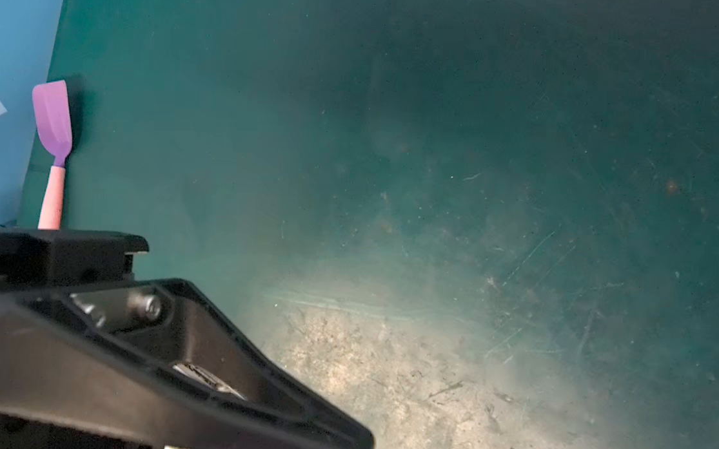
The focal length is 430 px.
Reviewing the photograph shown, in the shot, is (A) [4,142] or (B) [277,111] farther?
(A) [4,142]

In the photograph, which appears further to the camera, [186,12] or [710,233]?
[186,12]

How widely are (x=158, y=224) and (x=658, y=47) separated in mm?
432

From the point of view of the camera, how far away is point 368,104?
0.376m

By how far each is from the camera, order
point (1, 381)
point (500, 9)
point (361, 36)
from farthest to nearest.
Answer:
point (361, 36), point (500, 9), point (1, 381)

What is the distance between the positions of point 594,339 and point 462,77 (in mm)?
192

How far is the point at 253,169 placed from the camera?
41.0cm

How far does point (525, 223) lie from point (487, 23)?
139 millimetres

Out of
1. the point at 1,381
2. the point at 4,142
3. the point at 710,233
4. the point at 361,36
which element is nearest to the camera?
the point at 1,381

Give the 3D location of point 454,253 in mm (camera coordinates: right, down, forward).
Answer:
(66, 21, 352)

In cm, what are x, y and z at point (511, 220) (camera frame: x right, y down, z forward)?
(10.2, -0.2, 34.1)

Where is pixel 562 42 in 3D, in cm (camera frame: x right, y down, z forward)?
(13.0, -11.5, 33.5)

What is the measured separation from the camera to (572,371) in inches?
12.88

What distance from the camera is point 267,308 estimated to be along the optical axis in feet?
1.316

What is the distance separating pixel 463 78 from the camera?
354 mm

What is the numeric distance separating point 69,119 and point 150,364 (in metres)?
0.556

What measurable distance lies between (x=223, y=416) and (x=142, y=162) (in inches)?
17.76

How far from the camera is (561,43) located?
33.5 cm

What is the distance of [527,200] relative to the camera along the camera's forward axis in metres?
0.339

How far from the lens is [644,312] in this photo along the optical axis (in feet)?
1.040

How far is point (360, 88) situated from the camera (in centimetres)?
37.8

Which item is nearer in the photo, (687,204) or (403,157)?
(687,204)

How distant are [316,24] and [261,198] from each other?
0.505 feet
